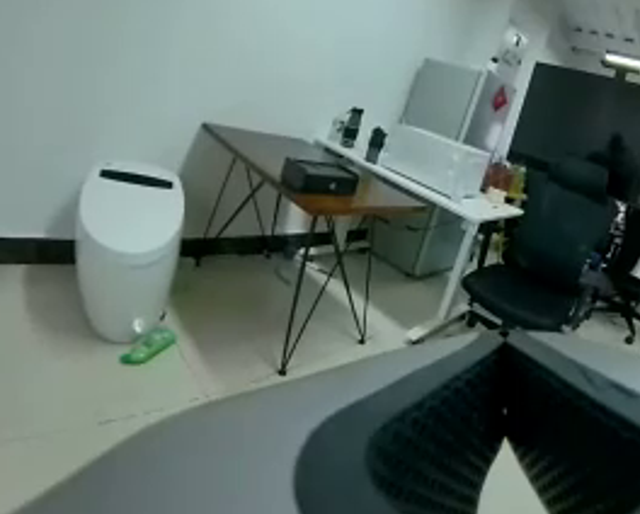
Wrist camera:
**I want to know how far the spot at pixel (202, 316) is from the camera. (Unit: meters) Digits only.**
1.77

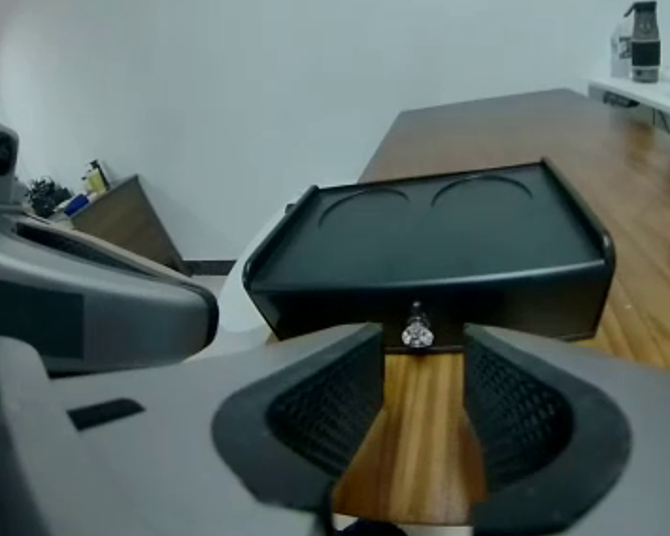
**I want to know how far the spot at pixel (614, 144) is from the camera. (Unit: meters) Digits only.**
0.28

